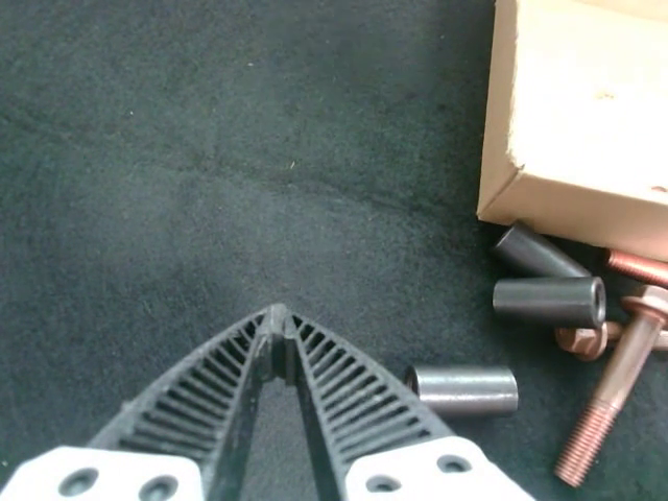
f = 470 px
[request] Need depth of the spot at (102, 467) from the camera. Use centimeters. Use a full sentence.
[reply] The estimated depth of the spot at (102, 467) from the camera is 7.2 cm.
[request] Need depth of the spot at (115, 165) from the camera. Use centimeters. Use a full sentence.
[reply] The estimated depth of the spot at (115, 165) from the camera is 22.7 cm.
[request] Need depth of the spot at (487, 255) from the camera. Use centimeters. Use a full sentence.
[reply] The estimated depth of the spot at (487, 255) from the camera is 21.1 cm.
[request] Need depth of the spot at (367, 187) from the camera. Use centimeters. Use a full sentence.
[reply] The estimated depth of the spot at (367, 187) from the camera is 22.6 cm.
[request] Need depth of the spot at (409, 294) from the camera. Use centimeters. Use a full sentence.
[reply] The estimated depth of the spot at (409, 294) from the camera is 20.2 cm.
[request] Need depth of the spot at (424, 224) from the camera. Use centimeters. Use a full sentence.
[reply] The estimated depth of the spot at (424, 224) from the camera is 21.7 cm.
